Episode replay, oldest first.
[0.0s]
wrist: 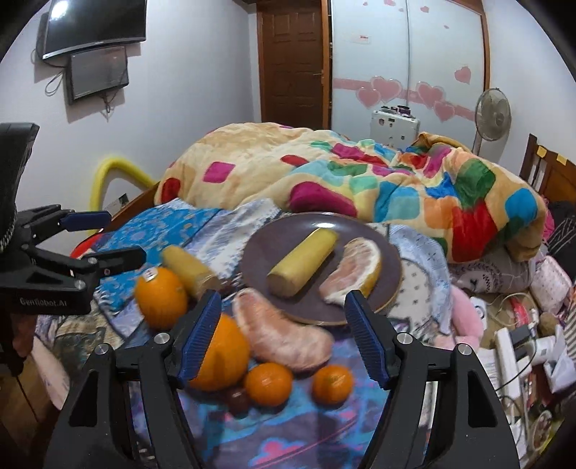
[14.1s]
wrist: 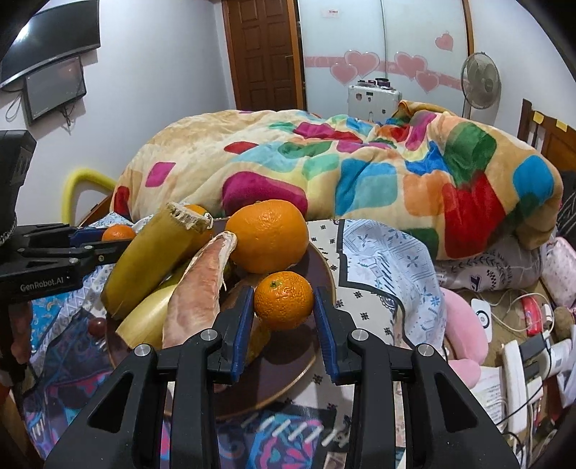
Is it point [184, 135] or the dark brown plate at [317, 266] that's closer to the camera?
The dark brown plate at [317, 266].
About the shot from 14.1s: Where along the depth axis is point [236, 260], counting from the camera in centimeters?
About 16.2 centimeters.
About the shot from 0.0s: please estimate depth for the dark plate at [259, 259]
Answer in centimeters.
About 27.1 centimeters.
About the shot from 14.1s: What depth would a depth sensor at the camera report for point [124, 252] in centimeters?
About 13.4 centimeters.
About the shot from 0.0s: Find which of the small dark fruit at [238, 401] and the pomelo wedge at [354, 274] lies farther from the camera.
The pomelo wedge.
